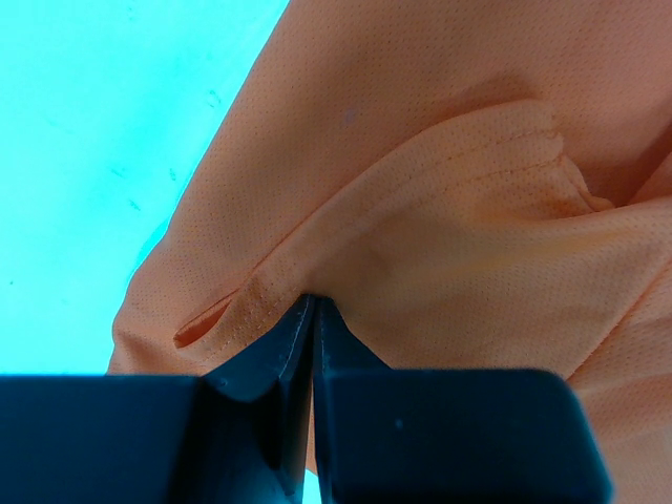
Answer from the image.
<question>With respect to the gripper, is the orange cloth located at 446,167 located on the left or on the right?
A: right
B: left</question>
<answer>A</answer>
